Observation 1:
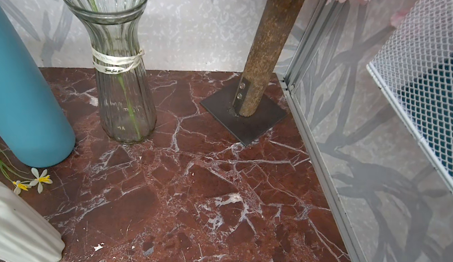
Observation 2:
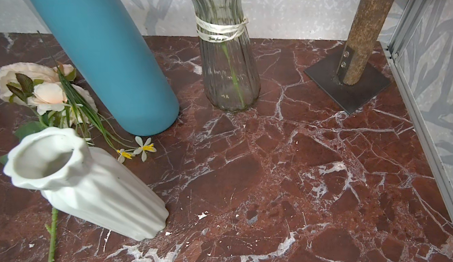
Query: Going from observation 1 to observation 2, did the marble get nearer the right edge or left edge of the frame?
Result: Right edge
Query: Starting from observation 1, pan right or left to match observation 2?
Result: Left
